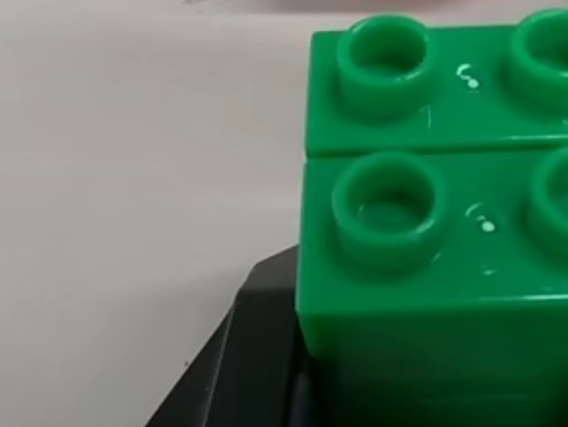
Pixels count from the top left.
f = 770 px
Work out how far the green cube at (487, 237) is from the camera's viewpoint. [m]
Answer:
0.066 m
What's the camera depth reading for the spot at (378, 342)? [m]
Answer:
0.068 m
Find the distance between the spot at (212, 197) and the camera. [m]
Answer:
0.111 m
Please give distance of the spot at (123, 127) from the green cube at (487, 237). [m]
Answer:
0.072 m
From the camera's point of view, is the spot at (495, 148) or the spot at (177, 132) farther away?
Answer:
the spot at (177, 132)
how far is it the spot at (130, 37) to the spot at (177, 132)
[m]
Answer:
0.025 m
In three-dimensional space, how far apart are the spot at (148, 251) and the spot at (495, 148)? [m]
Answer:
0.053 m
